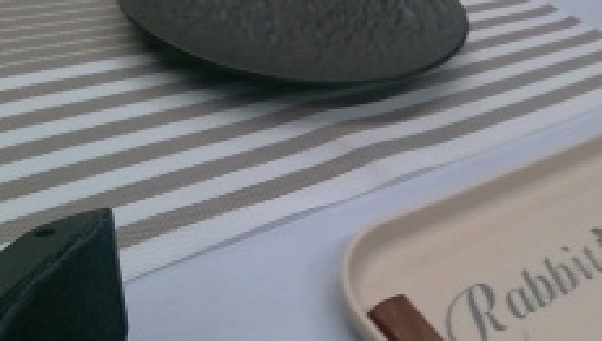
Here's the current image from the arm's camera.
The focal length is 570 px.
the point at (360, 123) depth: 289 millimetres
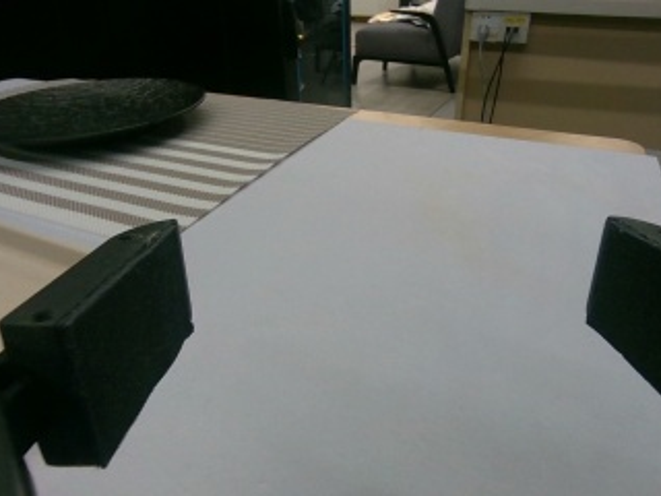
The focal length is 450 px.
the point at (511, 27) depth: 1313 millimetres
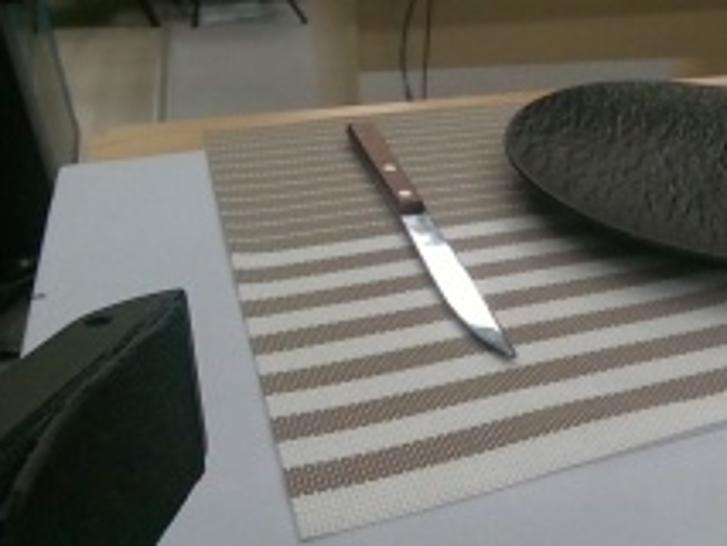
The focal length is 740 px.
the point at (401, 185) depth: 354 millimetres
